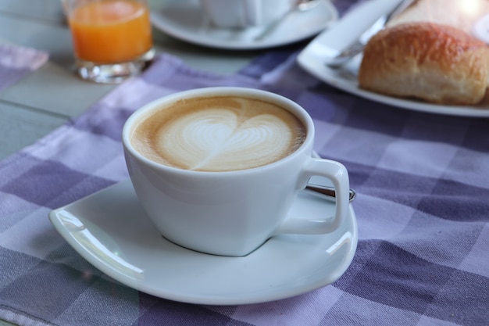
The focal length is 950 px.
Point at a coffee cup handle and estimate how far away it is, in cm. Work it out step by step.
Position in the image: (340, 199)
Opposite edges: (305, 233), (339, 163)
Size in the image = √((339 - 305)² + (233 - 163)²) = 78 px
True size ≈ 3.9 cm
Distance = focal length × true size / size in the image = 950 × 3.9 / 78 = 47.5 cm
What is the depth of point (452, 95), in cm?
62.9
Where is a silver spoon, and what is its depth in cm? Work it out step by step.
Position in the image: (329, 192)
Opposite edges: (305, 188), (355, 197)
Size in the image = √((355 - 305)² + (197 - 188)²) = 51 px
True size ≈ 2.8 cm
Distance = focal length × true size / size in the image = 950 × 2.8 / 51 = 52.2 cm
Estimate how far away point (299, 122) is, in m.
0.50
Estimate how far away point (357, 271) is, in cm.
48.7
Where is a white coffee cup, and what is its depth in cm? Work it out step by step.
Position in the image: (229, 188)
Opposite edges: (124, 148), (348, 195)
Size in the image = √((348 - 124)² + (195 - 148)²) = 229 px
True size ≈ 11.4 cm
Distance = focal length × true size / size in the image = 950 × 11.4 / 229 = 47.3 cm
